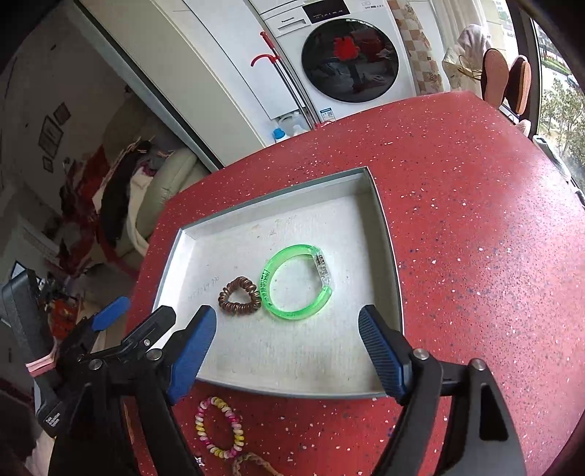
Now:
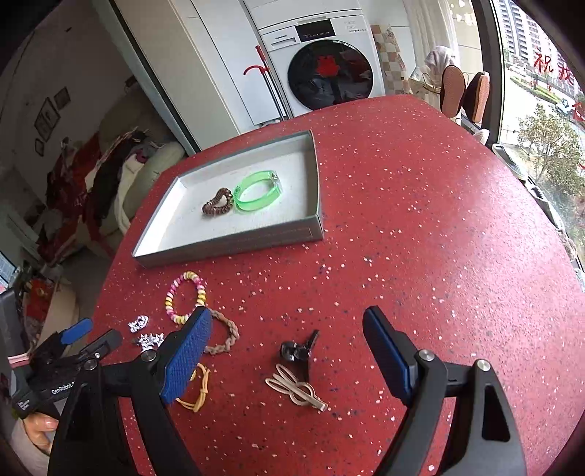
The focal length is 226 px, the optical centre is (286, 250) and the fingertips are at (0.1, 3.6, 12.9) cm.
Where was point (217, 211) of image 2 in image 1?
[238, 309]
